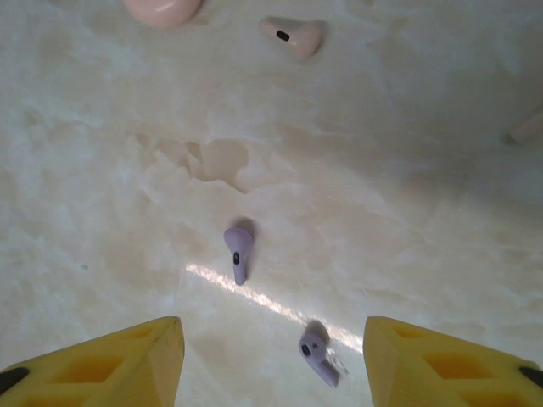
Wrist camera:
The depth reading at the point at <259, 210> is 184 mm.
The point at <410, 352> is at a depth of 69 mm.
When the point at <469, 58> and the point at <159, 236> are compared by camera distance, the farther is the point at <159, 236>.
